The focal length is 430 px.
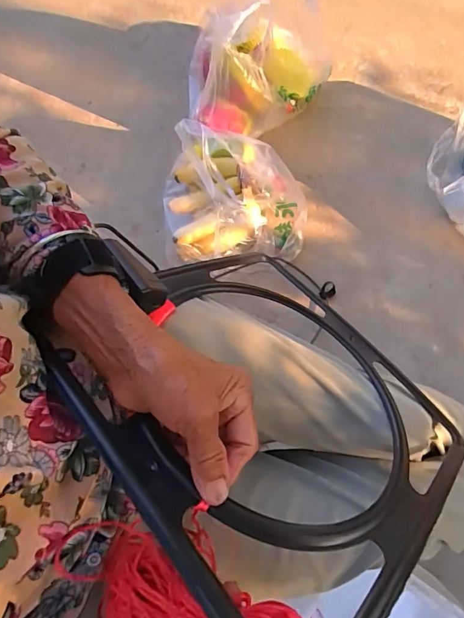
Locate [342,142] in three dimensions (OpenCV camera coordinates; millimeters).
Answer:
(238, -355, 876)

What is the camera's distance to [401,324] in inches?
31.39

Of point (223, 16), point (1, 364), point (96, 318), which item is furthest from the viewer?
point (223, 16)

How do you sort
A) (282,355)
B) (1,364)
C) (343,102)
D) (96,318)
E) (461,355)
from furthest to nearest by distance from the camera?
(343,102), (461,355), (282,355), (96,318), (1,364)

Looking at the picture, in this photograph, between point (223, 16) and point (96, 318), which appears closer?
point (96, 318)

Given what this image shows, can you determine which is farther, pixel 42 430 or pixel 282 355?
pixel 282 355

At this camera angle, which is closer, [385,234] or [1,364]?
[1,364]

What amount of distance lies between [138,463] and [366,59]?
3.284ft

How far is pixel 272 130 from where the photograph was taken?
0.880 meters

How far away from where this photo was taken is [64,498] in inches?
11.81

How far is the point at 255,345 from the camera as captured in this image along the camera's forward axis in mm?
410

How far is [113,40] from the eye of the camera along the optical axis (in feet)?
3.182

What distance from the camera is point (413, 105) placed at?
0.901m

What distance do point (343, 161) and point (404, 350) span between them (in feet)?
1.334

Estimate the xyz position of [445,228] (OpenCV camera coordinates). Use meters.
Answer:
(0.430, -0.164, 0.824)

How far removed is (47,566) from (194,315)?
0.729ft

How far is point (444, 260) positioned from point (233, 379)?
0.676m

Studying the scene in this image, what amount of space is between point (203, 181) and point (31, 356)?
557 millimetres

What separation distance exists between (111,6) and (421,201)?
2.964 ft

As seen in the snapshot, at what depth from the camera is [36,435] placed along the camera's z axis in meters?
0.292

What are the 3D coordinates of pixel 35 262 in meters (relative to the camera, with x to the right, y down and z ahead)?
(-0.133, -0.034, 0.303)

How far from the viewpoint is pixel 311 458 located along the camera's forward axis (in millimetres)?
473

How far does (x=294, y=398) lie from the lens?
1.365ft
